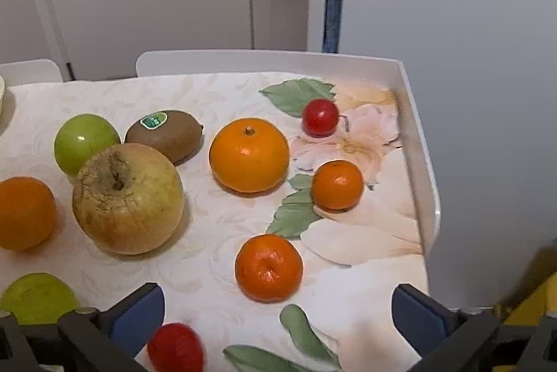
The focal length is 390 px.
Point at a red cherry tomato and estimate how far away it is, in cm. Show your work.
Pixel: (320, 117)
Opposite edges: (321, 98), (321, 138)
Span in pixels = 138 − 98 = 40 px
Real span ≈ 3.5 cm
Depth = focal length × real span ÷ span in pixels = 390 × 3.5 ÷ 40 = 34.1 cm
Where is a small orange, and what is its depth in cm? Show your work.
Pixel: (269, 268)
Opposite edges: (269, 233), (269, 303)
Span in pixels = 303 − 233 = 70 px
Real span ≈ 4.1 cm
Depth = focal length × real span ÷ span in pixels = 390 × 4.1 ÷ 70 = 22.8 cm
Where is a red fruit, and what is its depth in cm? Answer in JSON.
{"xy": [176, 354], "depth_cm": 19.0}
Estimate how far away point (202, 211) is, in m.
0.282
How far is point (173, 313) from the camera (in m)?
0.229
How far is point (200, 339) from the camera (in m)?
0.218
